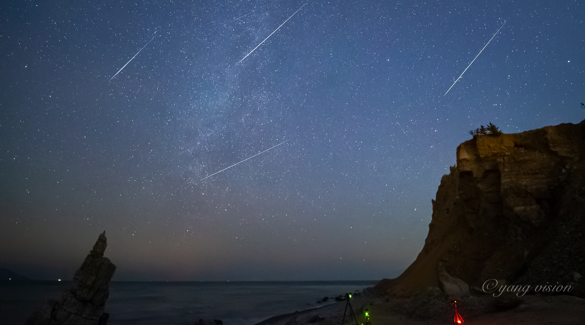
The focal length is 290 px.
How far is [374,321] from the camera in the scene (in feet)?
65.4

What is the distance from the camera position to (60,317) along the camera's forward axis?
20125mm

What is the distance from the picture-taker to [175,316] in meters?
44.7

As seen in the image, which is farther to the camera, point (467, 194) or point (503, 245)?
point (467, 194)

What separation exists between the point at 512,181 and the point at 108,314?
35.5 meters

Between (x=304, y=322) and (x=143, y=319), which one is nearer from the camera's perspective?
(x=304, y=322)

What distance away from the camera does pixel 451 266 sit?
87.9ft

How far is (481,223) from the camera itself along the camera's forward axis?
26.8 meters

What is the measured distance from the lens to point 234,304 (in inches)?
2527

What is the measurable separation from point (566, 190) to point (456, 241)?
9608 millimetres

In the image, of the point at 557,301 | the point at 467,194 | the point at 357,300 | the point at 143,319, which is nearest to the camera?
the point at 557,301

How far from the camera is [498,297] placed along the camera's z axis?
1847cm

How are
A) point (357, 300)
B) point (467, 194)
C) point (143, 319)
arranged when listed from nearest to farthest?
point (467, 194) < point (357, 300) < point (143, 319)

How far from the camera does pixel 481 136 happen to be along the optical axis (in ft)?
91.1

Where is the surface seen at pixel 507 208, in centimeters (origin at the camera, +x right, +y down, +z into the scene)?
(1826, 395, 2464)

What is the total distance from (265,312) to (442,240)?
106 feet

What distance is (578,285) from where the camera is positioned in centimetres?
1622

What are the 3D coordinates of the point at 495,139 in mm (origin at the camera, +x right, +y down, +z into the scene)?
(19025, -2187, 27172)

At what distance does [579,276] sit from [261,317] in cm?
3746

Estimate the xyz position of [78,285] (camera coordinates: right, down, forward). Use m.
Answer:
(-15.65, 9.01, 21.17)

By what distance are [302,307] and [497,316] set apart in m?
43.2

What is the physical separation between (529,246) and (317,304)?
44949 mm

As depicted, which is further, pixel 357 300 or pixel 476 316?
pixel 357 300
